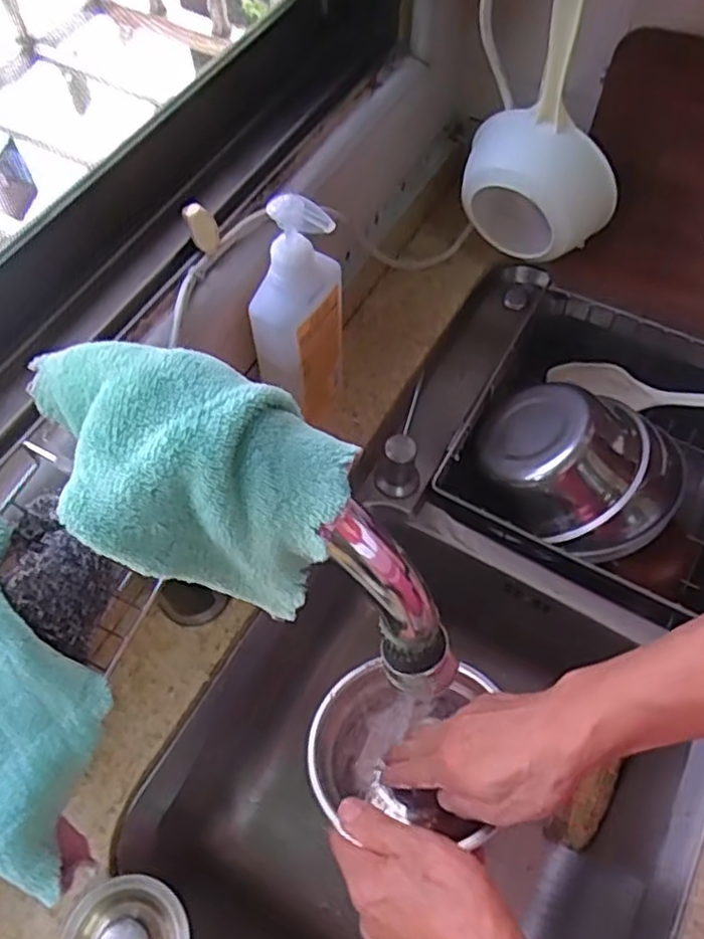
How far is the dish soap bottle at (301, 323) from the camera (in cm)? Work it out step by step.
Opposite edges: (305, 197), (305, 418)
True span ≈ 18.0 cm
Span in the image = 418 - 197 = 221 px
Focal length ≈ 690 px
Depth = focal length * true span / span in the image = 690 * 18.0 / 221 = 56.2 cm
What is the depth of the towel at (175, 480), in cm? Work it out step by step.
Opposite edges: (28, 389), (350, 497)
True span ≈ 12.2 cm
Span in the image = sqrt((350 - 28)^2 + (497 - 389)^2) = 340 px
Depth = focal length * true span / span in the image = 690 * 12.2 / 340 = 24.8 cm
